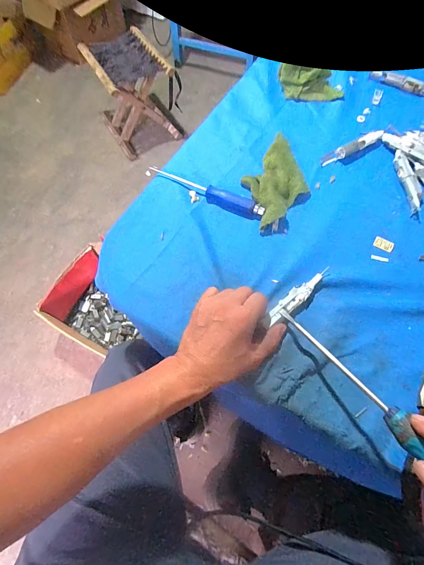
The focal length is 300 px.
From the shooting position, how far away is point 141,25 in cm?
164.5

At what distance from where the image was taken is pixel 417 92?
550 mm

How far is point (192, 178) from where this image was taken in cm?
47.0

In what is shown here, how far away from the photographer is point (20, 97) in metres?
1.487

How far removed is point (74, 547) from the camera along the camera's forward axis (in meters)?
0.352

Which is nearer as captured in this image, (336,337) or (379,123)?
(336,337)

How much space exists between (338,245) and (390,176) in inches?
6.23

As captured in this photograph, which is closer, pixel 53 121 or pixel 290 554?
pixel 290 554

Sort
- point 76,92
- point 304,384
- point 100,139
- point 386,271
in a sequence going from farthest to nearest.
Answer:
point 76,92 > point 100,139 > point 386,271 > point 304,384

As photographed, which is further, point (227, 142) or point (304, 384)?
point (227, 142)

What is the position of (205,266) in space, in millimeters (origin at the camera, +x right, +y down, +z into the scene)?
(-9, -22, 403)

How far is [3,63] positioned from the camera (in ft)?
4.786

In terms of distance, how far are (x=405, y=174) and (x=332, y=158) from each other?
0.110m

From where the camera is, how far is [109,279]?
15.72 inches

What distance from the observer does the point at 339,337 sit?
365 millimetres

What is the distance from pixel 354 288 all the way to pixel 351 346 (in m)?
0.078

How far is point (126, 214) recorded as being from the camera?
44.0 cm

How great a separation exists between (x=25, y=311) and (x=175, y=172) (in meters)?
0.866

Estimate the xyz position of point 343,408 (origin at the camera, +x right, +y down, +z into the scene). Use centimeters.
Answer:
(14.6, 14.0, 33.4)

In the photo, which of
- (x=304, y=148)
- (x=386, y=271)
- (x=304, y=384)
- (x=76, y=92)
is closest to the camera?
(x=304, y=384)

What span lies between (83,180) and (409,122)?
3.828ft

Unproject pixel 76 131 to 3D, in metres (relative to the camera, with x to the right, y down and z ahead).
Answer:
(-0.623, -0.692, 1.377)

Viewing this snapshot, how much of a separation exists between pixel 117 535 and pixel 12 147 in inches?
60.45
